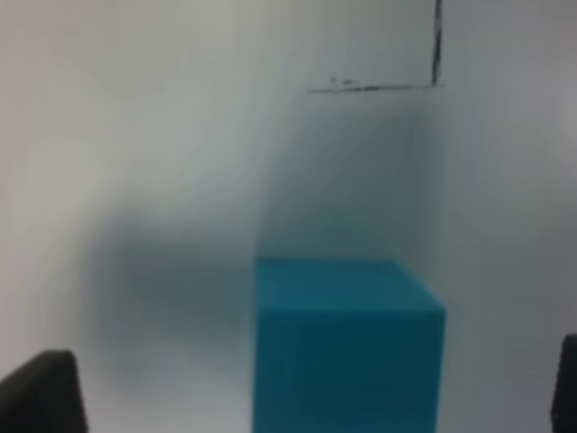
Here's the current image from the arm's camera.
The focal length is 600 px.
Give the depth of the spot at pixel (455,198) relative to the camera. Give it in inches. approx. 6.3in
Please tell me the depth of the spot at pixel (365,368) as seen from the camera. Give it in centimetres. approx. 12.5cm
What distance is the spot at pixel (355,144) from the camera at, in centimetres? approx. 15.5cm
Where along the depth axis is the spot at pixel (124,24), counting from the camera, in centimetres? approx. 14.5cm
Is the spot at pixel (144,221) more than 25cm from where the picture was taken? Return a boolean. false
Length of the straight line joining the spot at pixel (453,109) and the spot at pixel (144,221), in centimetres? approx. 8.4cm
